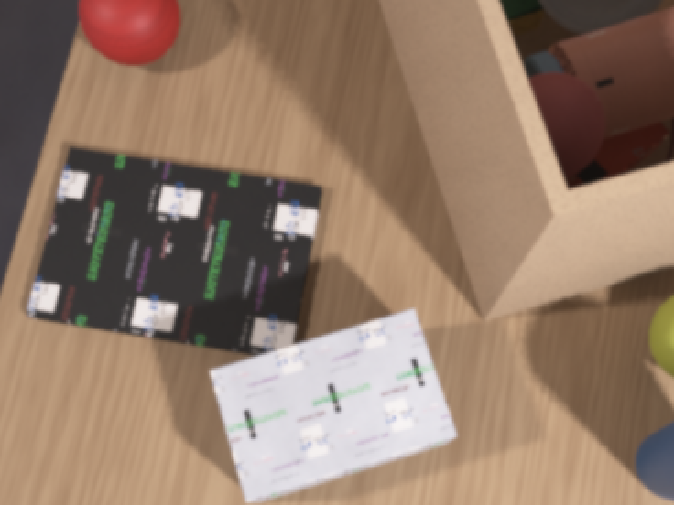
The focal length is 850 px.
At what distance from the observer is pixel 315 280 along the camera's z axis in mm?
601

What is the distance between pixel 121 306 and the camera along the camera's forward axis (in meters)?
0.589

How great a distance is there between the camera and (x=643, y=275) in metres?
0.593

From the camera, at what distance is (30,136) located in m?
1.066

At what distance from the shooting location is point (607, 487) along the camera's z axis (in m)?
0.555

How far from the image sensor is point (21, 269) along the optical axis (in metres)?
0.609

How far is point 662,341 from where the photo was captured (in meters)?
0.541

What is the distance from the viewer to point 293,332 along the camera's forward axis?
1.907ft

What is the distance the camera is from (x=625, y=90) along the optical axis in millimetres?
533
